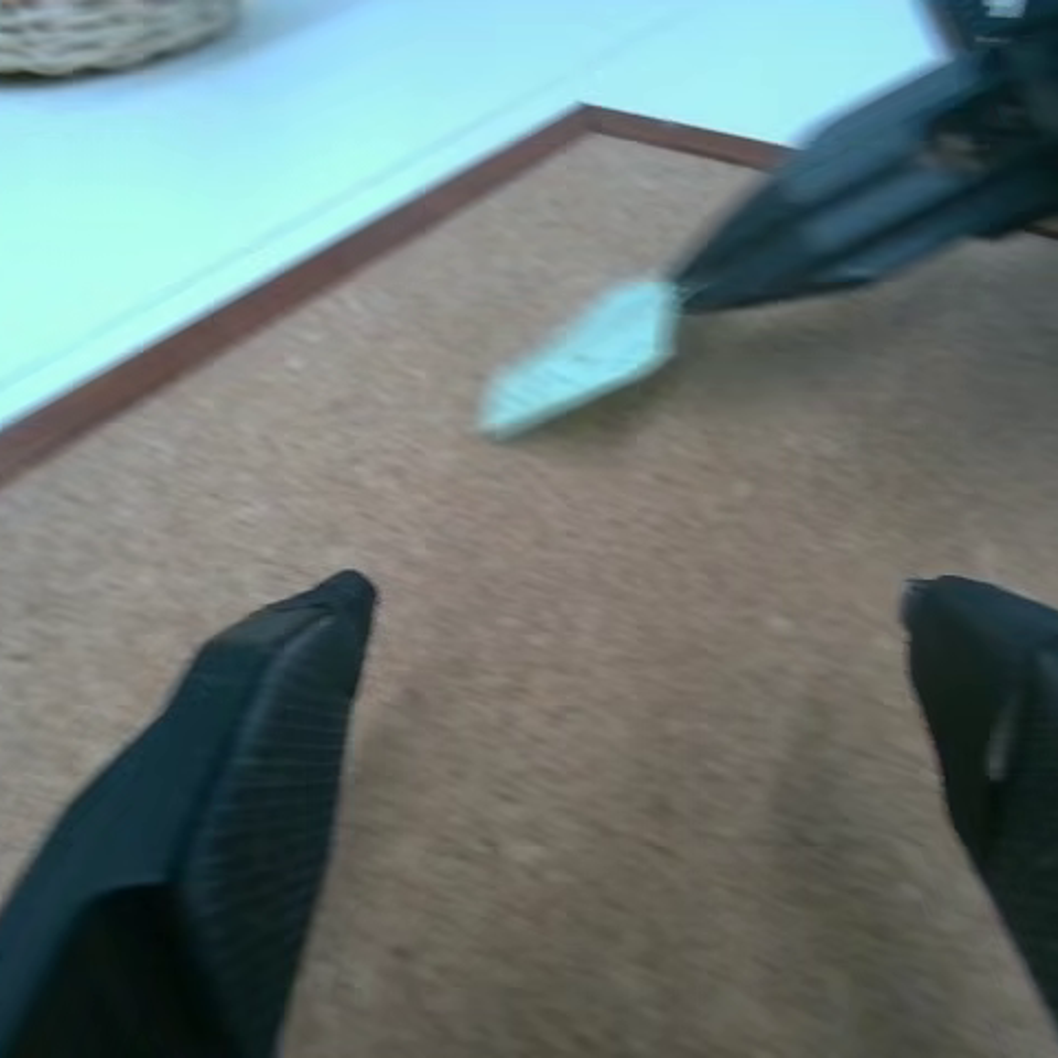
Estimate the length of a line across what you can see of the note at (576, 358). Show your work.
True size ≈ 5.3 cm
Opposite edges: (480, 407), (679, 307)
Size in pixels = √((679 − 480)² + (407 − 307)²) = 223 px
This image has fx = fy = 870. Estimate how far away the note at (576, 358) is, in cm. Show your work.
Depth = focal length × true size ÷ size in pixels = 870 × 5.3 ÷ 223 = 20.7 cm
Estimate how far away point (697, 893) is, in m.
0.122
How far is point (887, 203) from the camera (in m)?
0.168
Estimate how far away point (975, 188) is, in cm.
16.8
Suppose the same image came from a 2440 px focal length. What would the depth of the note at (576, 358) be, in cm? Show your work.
Depth = focal length × true size ÷ size in pixels = 2440 × 5.3 ÷ 223 = 58.0 cm
